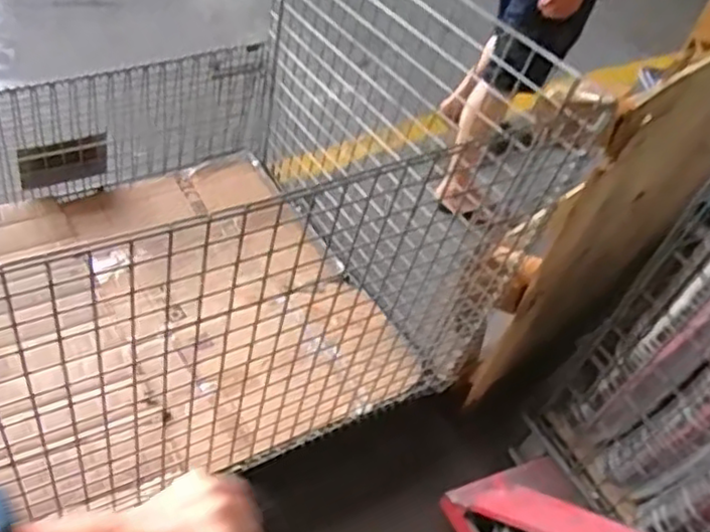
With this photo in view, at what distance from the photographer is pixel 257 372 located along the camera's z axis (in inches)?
44.75

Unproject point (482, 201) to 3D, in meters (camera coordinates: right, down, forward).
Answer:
(0.198, -0.097, 1.191)

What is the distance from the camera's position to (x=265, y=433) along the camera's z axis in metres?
1.321

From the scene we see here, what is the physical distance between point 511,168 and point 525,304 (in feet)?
1.314

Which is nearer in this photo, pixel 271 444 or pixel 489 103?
pixel 271 444

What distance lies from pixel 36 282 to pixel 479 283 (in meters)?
0.917

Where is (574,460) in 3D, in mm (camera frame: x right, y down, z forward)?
(486, 449, 1601)

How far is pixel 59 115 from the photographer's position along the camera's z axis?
169.7 cm

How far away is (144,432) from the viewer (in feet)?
3.404

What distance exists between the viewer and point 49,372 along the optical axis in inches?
32.79

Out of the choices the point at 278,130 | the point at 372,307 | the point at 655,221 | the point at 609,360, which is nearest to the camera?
the point at 372,307

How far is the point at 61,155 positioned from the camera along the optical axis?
69.15 inches

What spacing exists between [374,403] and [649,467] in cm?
56.5

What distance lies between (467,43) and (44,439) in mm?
1112

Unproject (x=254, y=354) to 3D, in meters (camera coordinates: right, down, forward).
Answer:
(-0.166, 0.146, 1.085)

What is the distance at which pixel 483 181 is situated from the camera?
3.808 feet

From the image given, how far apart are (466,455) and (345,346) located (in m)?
0.626

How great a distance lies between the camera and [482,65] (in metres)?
1.506

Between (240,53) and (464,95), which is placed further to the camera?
(240,53)

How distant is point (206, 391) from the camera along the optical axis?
1.083 metres

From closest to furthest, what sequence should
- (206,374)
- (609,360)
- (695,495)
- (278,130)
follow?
1. (206,374)
2. (695,495)
3. (609,360)
4. (278,130)

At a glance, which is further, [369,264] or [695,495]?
[695,495]

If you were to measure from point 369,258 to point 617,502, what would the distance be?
2.886ft
